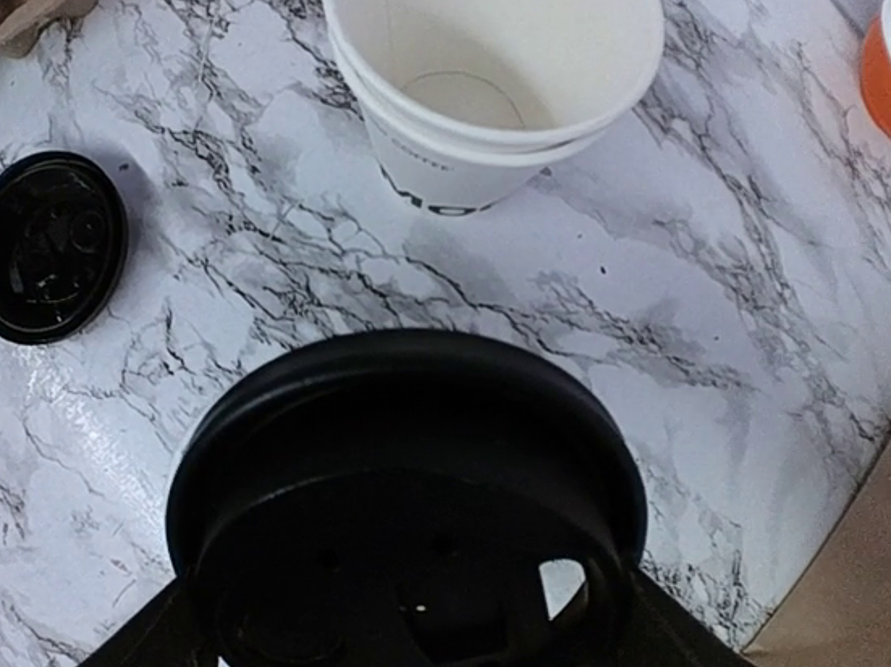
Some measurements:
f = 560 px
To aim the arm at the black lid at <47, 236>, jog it 0.170 meters left and 0.022 meters up.
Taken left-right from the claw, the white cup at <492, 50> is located 0.034 meters right.
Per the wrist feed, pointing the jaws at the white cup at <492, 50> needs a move up.
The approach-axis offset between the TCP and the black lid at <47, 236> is 0.162 meters.
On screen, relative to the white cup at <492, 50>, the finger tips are lower.
